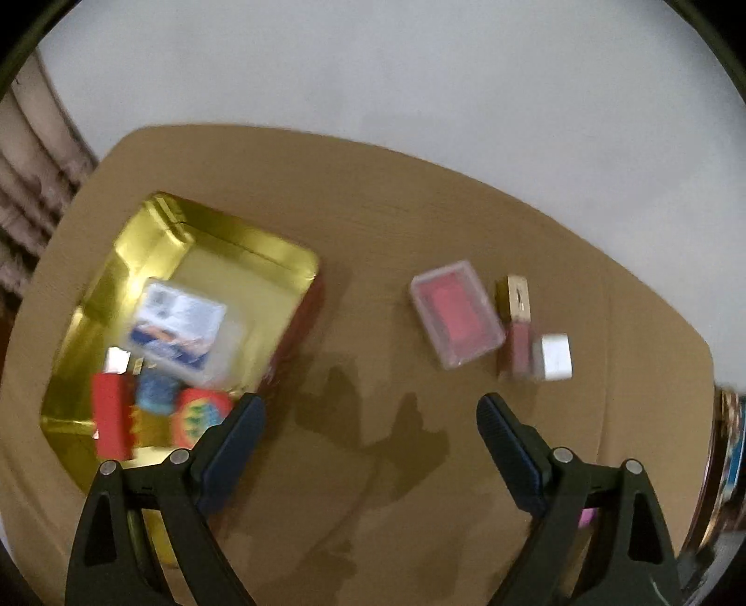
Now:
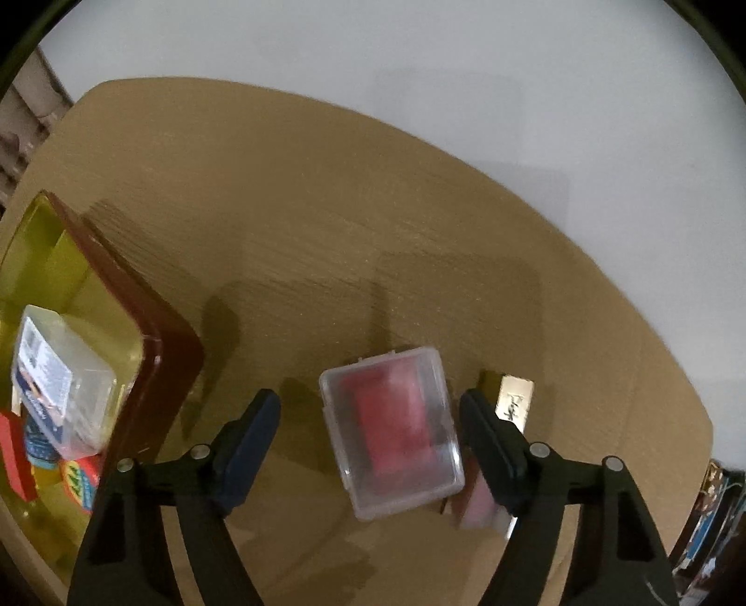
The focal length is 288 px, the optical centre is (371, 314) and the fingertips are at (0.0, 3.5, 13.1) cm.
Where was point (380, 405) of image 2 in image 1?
[446, 298]
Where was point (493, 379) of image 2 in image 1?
[502, 285]
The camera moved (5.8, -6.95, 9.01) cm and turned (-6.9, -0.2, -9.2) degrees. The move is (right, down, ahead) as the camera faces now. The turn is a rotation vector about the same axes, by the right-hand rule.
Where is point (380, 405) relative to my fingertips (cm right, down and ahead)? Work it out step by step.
Match in image 1: (446, 298)
Lens distortion: small
With the camera's turn undone = (446, 298) rotated by (6.9, 0.2, 9.2) degrees = (452, 275)
Disparity in y = 275 − 405 = -130 px
Pixels from centre = 275 − 314 = -39 px
Depth = (focal length × move down − pixels from centre × move ahead) ÷ disparity = (288 × (-6.95) − (-39) × 9.01) ÷ (-130) = (-2001.6 − (-351.39)) ÷ (-130) = -1650.21 ÷ (-130) = 12.7 cm
Right of the camera = (x − centre x) × depth ÷ focal length = (380 − 371) × 12.7 ÷ 288 = 0.4 cm
Down from the camera = (y − centre y) × depth ÷ focal length = (405 − 314) × 12.7 ÷ 288 = 4.0 cm
From the fingertips = (right, down, depth) − fingertips = (0.4, 4.0, 12.7) − (0.0, 3.5, 13.1) = (0.4, 0.5, -0.4) cm
Between the fingers? yes
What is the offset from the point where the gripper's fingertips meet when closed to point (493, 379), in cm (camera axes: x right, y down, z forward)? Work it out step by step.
Match in image 1: (502, 285)
Lens distortion: small
With the camera's turn undone = (502, 285) rotated by (6.9, 0.2, 9.2) degrees = (511, 271)
Disparity in y = 271 − 379 = -108 px
Pixels from centre = 271 − 314 = -43 px
Depth = (focal length × move down − pixels from centre × move ahead) ÷ disparity = (288 × (-6.95) − (-43) × 9.01) ÷ (-108) = (-2001.6 − (-387.43)) ÷ (-108) = -1614.17 ÷ (-108) = 14.9 cm
Right of the camera ≈ 6.9 cm
Down from the camera ≈ 3.6 cm
From the fingertips = (right, down, depth) − fingertips = (6.9, 3.6, 14.9) − (0.0, 3.5, 13.1) = (6.9, 0.1, 1.8) cm
Between the fingers? no
